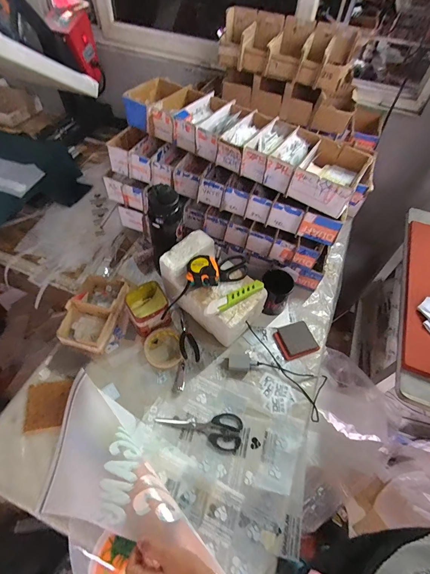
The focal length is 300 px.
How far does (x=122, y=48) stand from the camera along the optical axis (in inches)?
45.74

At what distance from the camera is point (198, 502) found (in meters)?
0.561

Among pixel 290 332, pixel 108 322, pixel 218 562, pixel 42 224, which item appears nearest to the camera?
pixel 218 562

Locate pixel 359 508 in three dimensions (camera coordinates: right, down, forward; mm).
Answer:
(558, 853, 1164)

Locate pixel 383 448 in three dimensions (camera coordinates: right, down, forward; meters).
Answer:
(0.487, 0.464, 0.871)

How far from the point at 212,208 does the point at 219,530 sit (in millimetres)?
693

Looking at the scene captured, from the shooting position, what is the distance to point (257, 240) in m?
0.765

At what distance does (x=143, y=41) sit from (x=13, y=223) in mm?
808

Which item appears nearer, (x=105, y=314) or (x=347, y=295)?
(x=105, y=314)

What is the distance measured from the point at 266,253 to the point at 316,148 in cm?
27.7

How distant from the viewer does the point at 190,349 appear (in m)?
0.729

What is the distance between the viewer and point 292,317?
79.9 cm

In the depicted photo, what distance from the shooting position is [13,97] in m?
1.341

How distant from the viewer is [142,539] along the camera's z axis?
18.27 inches

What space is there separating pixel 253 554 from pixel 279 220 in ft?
2.172

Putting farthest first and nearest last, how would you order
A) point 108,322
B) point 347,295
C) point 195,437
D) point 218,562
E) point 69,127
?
1. point 347,295
2. point 69,127
3. point 108,322
4. point 195,437
5. point 218,562

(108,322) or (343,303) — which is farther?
(343,303)

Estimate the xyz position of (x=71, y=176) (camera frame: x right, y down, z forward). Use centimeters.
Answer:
(-51.3, -39.4, 107.9)

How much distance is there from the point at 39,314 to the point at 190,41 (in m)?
1.355

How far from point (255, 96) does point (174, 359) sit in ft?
2.575

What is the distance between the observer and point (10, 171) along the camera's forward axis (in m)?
0.928

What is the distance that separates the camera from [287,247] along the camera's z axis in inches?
29.26
